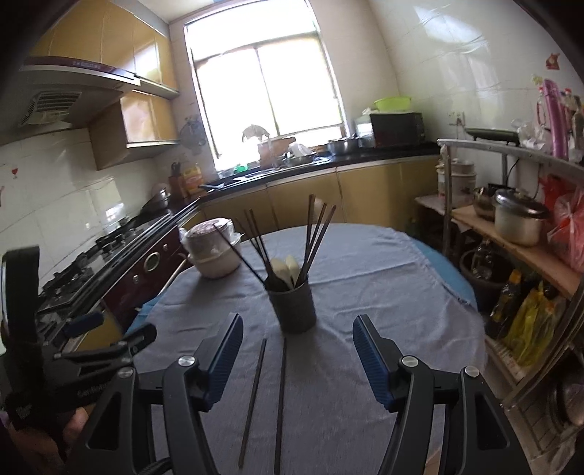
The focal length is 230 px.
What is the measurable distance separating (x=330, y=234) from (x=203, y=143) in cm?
151.1

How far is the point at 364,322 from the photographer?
4.22 inches

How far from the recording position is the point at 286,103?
157.1cm

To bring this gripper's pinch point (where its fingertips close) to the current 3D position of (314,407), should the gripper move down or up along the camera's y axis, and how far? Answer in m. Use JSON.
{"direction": "down", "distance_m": 0.178}

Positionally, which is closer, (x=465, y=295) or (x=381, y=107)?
(x=465, y=295)

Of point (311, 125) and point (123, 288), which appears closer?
point (123, 288)

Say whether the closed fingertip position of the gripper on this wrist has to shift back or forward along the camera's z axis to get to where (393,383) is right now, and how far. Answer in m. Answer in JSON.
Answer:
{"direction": "back", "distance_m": 0.059}

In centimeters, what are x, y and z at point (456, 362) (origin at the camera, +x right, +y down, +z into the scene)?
(25.0, 16.3, 25.5)

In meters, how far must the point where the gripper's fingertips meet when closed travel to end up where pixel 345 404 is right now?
0.228

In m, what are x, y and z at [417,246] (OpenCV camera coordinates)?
(0.340, -0.030, 0.565)

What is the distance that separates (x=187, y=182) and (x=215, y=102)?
0.762m

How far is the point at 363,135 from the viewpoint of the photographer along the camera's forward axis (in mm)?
1472

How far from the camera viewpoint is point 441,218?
134.3 cm

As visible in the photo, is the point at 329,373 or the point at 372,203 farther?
the point at 372,203

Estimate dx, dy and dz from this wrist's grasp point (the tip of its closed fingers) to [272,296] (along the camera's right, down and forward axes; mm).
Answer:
(-41, 29, 246)

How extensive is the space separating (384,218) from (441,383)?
1473 mm

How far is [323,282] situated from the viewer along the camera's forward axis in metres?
0.534

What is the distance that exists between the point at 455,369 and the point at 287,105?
2000 millimetres

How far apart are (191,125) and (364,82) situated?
1526 millimetres

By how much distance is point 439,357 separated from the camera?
0.904 feet

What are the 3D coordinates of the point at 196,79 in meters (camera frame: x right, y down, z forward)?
(-0.866, -1.551, 1.343)

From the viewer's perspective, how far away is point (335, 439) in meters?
0.218

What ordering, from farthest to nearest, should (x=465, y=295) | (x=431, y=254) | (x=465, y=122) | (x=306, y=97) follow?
(x=306, y=97), (x=465, y=122), (x=431, y=254), (x=465, y=295)

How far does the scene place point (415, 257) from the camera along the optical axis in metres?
0.523

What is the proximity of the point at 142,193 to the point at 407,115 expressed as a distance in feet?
6.837

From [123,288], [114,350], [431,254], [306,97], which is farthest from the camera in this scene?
[306,97]

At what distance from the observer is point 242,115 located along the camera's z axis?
5.232 feet
